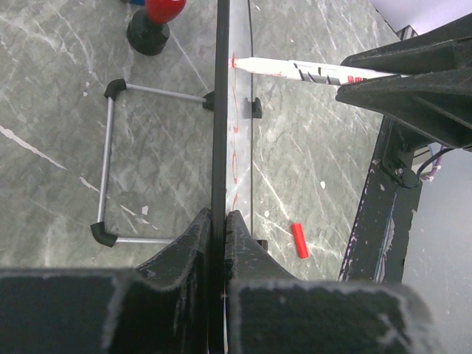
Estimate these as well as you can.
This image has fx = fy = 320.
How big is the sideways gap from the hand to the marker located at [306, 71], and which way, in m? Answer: 0.043 m to the right.
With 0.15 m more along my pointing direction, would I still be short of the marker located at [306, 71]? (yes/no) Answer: No.
